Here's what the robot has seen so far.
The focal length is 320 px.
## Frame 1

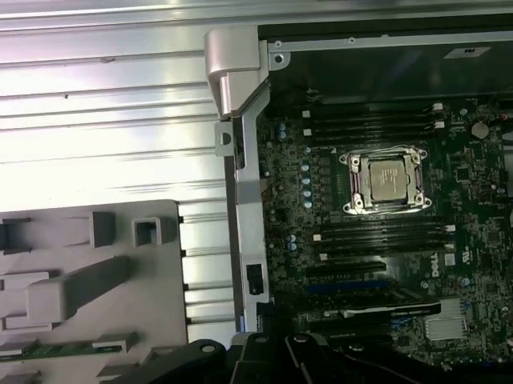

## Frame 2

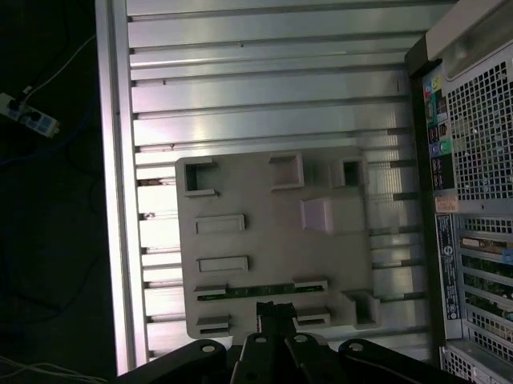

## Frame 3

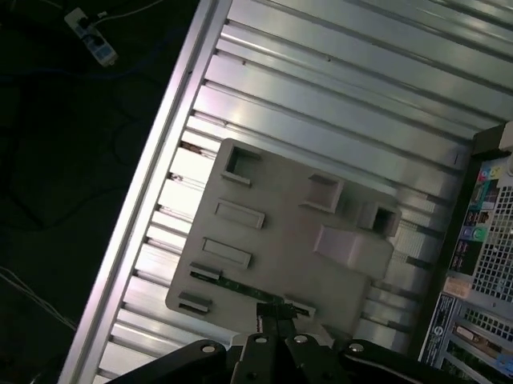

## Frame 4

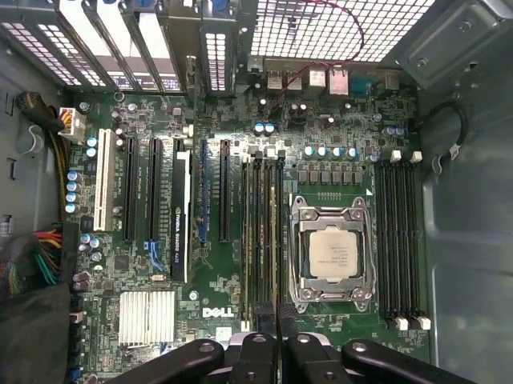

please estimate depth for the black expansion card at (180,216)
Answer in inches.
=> 8.3
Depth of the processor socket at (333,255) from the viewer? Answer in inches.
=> 11.0
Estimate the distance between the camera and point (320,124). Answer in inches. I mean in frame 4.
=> 11.8
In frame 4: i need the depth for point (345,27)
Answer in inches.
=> 8.8
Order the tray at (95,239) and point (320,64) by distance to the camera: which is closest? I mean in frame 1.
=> point (320,64)
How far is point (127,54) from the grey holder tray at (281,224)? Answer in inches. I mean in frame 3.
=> 44.9
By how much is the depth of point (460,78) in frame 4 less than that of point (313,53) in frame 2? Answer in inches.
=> 5.7
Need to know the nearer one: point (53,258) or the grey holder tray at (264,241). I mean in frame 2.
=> grey holder tray at (264,241)
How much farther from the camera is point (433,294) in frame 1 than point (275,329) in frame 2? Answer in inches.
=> 8.8
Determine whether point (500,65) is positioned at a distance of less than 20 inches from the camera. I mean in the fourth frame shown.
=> Yes.
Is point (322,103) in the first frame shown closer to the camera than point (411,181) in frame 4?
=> No.
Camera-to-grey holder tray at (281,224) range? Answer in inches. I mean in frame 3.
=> 14.3
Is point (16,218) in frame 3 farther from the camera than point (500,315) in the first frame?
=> Yes.
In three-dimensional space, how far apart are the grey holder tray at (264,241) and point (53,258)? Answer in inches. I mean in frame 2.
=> 44.1
